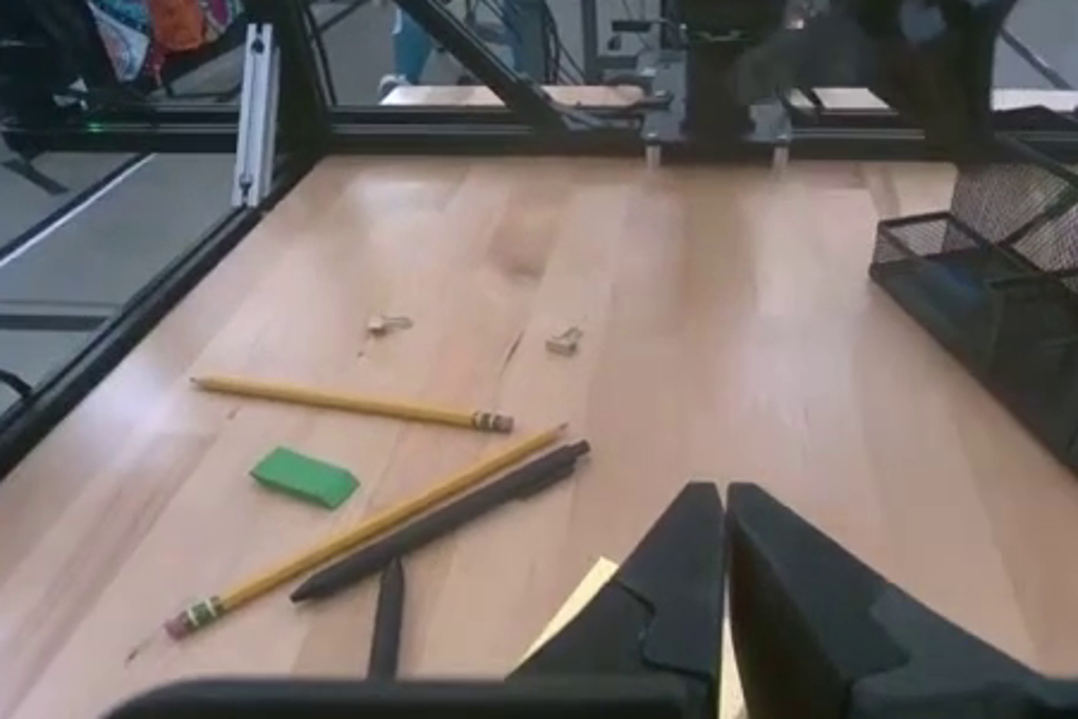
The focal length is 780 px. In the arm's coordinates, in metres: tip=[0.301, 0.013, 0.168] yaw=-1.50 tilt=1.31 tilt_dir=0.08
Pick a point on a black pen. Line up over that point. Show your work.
Black pen: pixel (522, 483)
Where the gripper would land: below the image
Gap right in the image ≈ -0.075 m
Gap up in the image ≈ 0.188 m
Image right, in the arm's axes = (cos(yaw), sin(yaw)) = (cos(-1.50), sin(-1.50)) = (0.071, -0.997)
Image up, in the arm's axes = (-sin(yaw), cos(yaw)) = (0.997, 0.071)
Move = gap right × image right + gap up × image up = -0.075 × (0.071, -0.997) + 0.188 × (0.997, 0.071) = (0.182, 0.088) m
Target = tip + move = (0.301, 0.013) + (0.182, 0.088) = (0.483, 0.101) m
Distance to move = √(0.182² + 0.088²) = 0.202 m
Lined up before moving (within 0.02 m)? 0.202 ≥ 0.02, so no
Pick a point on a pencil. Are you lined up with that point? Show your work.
Pencil: pixel (479, 421)
Where the gripper would land: below the image
Gap right in the image ≈ -0.104 m
Gap up in the image ≈ 0.234 m
Image right, in the arm's axes = (cos(yaw), sin(yaw)) = (cos(-1.50), sin(-1.50)) = (0.071, -0.997)
Image up, in the arm's axes = (-sin(yaw), cos(yaw)) = (0.997, 0.071)
Move = gap right × image right + gap up × image up = -0.104 × (0.071, -0.997) + 0.234 × (0.997, 0.071) = (0.226, 0.120) m
Target = tip + move = (0.301, 0.013) + (0.226, 0.120) = (0.527, 0.133) m
Distance to move = √(0.226² + 0.120²) = 0.256 m
Lined up (within 0.02 m)? 0.256 ≥ 0.02, so no
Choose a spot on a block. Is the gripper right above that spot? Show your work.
Block: pixel (304, 476)
Where the gripper would land: below the image
Gap right in the image ≈ -0.179 m
Gap up in the image ≈ 0.194 m
Image right, in the arm's axes = (cos(yaw), sin(yaw)) = (cos(-1.50), sin(-1.50)) = (0.071, -0.997)
Image up, in the arm's axes = (-sin(yaw), cos(yaw)) = (0.997, 0.071)
Move = gap right × image right + gap up × image up = -0.179 × (0.071, -0.997) + 0.194 × (0.997, 0.071) = (0.181, 0.192) m
Target = tip + move = (0.301, 0.013) + (0.181, 0.192) = (0.482, 0.205) m
Distance to move = √(0.181² + 0.192²) = 0.264 m
Lined up (within 0.02 m)? 0.264 ≥ 0.02, so no
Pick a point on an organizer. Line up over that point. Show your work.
Organizer: pixel (1036, 330)
Where the gripper would land: below the image
Gap right in the image ≈ 0.195 m
Gap up in the image ≈ 0.287 m
Image right, in the arm's axes = (cos(yaw), sin(yaw)) = (cos(-1.50), sin(-1.50)) = (0.071, -0.997)
Image up, in the arm's axes = (-sin(yaw), cos(yaw)) = (0.997, 0.071)
Move = gap right × image right + gap up × image up = 0.195 × (0.071, -0.997) + 0.287 × (0.997, 0.071) = (0.300, -0.174) m
Target = tip + move = (0.301, 0.013) + (0.300, -0.174) = (0.601, -0.161) m
Distance to move = √(0.300² + (-0.174)²) = 0.347 m
Lined up before moving (within 0.02 m)? 0.347 ≥ 0.02, so no
